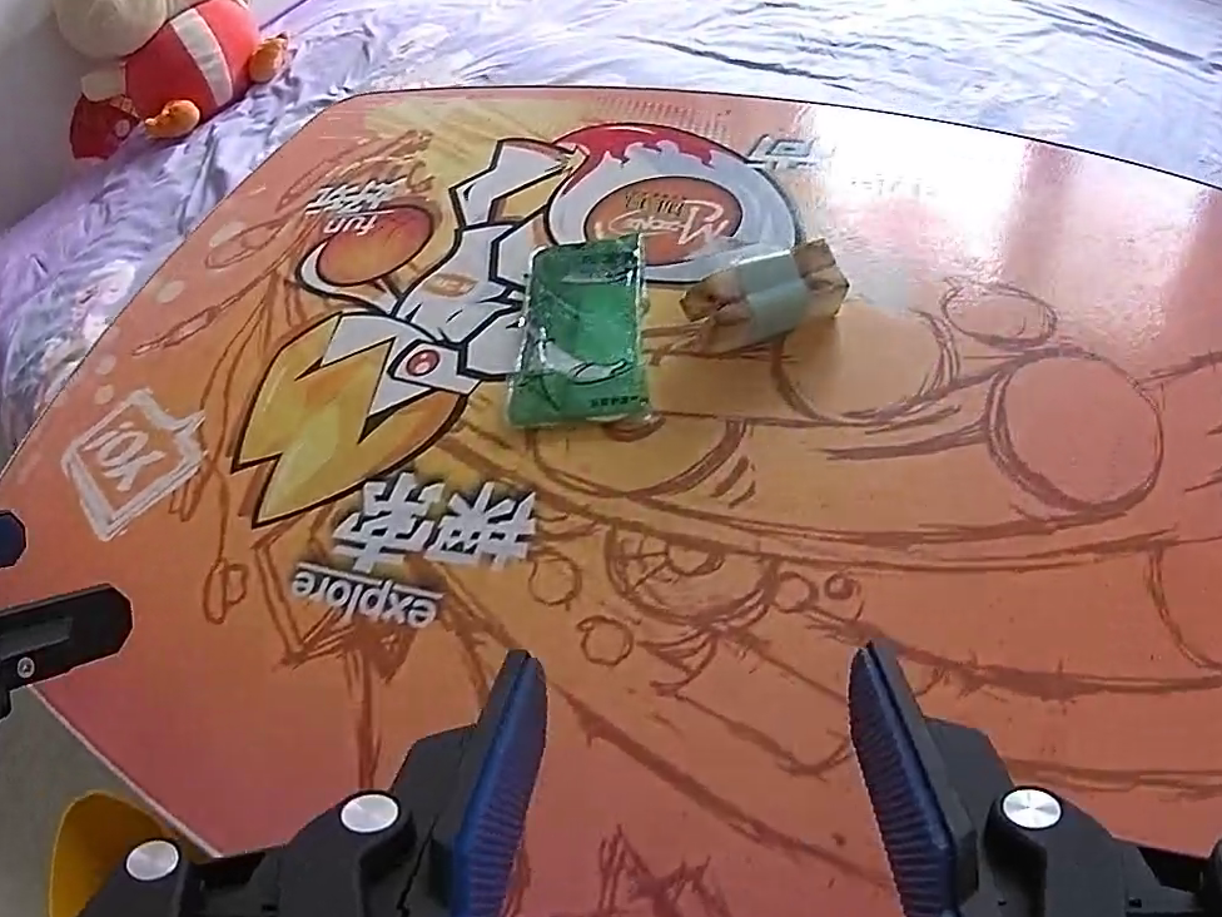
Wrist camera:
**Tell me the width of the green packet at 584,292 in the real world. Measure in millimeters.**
41mm

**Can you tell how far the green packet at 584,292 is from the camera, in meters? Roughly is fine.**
0.27m

